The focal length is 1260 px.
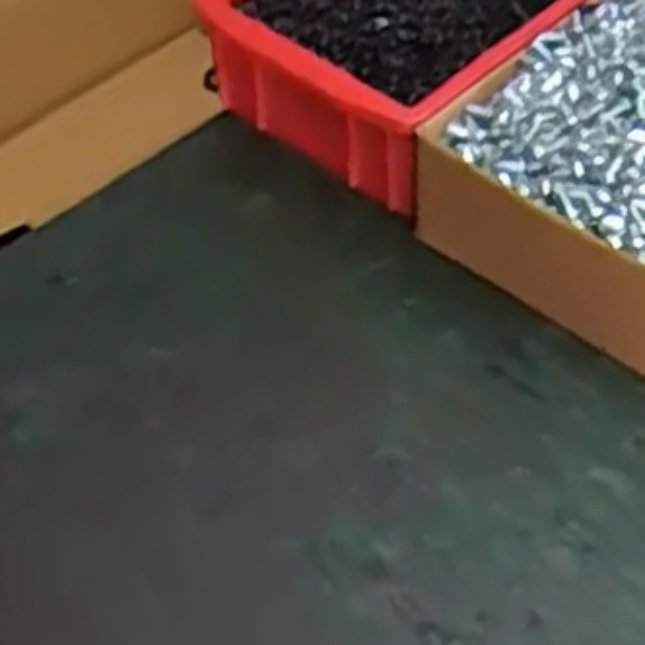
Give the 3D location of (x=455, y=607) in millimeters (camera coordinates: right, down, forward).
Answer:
(43, 93, 406)

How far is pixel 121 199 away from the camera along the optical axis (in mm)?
542

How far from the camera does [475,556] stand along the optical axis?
415 millimetres

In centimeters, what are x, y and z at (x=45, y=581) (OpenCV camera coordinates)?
(-9.0, 8.5, 41.6)

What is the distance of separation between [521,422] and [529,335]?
0.04 meters

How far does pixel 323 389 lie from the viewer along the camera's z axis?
466mm

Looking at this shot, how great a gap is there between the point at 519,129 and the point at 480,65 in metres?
0.04

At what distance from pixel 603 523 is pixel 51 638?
18.5 centimetres

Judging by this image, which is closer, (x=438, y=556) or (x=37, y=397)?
(x=438, y=556)

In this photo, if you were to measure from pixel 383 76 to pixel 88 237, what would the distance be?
0.14 meters

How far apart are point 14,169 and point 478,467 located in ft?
1.86

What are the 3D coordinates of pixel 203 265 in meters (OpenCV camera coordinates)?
(-0.048, -0.023, 0.511)

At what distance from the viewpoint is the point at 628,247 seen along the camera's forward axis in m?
0.43

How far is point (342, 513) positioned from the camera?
1.405 feet

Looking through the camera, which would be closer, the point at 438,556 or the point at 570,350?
the point at 438,556

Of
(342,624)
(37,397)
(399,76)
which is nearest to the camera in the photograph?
(342,624)

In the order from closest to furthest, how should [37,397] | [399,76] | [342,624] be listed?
[342,624] → [37,397] → [399,76]

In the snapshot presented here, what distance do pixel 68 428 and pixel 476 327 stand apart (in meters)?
0.16

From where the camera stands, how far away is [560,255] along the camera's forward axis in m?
0.46

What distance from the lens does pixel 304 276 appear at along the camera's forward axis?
19.87 inches

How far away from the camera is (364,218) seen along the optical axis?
20.77 inches

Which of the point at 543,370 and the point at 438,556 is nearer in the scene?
the point at 438,556

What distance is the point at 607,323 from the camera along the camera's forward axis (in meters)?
0.46
